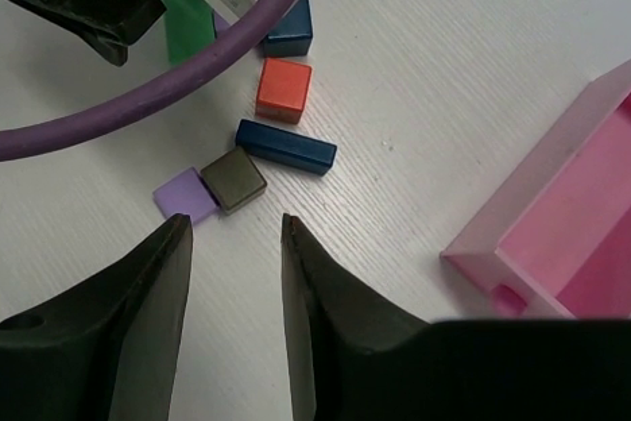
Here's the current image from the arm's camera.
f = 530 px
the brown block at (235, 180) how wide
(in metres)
Around 0.030 m, I'd say.
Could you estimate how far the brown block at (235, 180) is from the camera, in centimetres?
Estimated at 30.7 cm.
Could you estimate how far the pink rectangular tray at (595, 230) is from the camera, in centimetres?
33.8 cm from the camera.
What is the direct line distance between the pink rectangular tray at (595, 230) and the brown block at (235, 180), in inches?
It's about 9.3 in.
